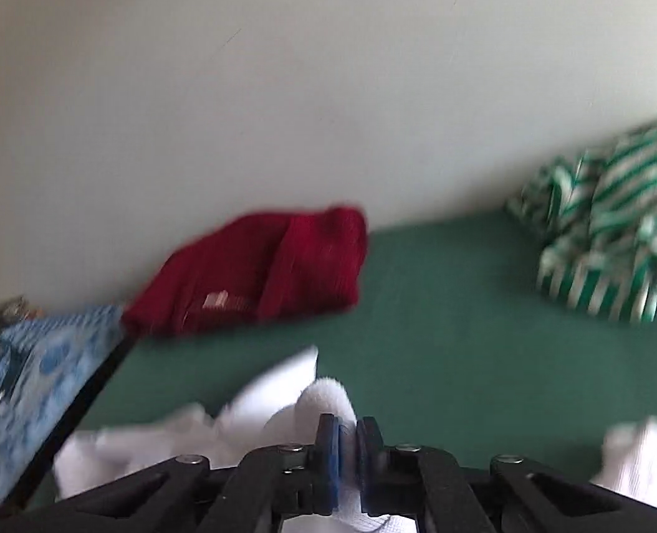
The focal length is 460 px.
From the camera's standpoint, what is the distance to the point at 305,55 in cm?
46.6

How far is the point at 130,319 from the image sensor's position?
511 millimetres

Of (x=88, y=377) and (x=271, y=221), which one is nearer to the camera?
(x=271, y=221)

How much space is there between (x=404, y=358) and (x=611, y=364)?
6.40 inches

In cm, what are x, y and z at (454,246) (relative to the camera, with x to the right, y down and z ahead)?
(13.0, -2.2, 46.8)

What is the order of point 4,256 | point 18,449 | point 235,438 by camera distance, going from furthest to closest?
point 4,256 → point 18,449 → point 235,438

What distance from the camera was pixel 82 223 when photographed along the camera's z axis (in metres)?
0.705

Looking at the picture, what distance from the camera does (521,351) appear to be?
1.050ft

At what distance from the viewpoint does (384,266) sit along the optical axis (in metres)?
0.484

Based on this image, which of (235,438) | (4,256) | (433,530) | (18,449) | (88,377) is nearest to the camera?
(433,530)

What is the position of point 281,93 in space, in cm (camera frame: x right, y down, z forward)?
(-5.4, -19.7, 50.0)

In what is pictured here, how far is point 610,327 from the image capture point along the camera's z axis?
300 millimetres

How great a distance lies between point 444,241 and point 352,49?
0.742 feet

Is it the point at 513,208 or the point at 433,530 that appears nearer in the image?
the point at 433,530

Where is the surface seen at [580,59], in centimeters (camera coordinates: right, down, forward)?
(24.2, -21.1, 37.7)

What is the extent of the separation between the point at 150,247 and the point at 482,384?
55.9 cm

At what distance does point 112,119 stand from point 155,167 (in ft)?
0.316

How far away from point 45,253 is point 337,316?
65.1 centimetres

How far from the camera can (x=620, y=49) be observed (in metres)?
0.354

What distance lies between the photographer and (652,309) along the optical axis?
0.285 m

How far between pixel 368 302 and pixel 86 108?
486 mm

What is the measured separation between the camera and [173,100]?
540 millimetres

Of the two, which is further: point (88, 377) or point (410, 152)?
point (88, 377)
